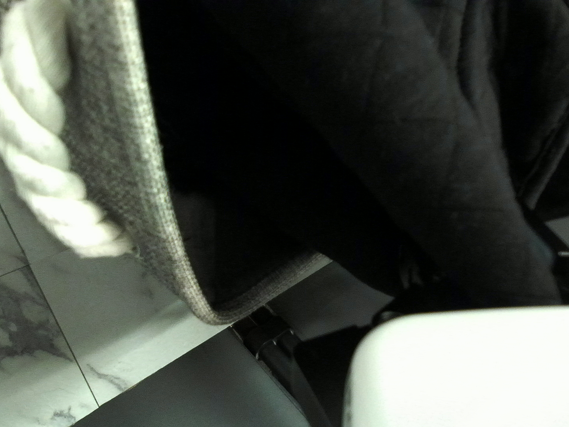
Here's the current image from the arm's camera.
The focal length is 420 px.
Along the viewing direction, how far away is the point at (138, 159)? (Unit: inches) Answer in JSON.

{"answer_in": 4.3}

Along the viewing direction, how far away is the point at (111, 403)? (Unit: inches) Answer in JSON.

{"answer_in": 13.4}

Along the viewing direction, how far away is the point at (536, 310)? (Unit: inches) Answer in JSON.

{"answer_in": 3.1}

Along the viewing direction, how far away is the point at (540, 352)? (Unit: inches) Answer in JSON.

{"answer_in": 2.7}

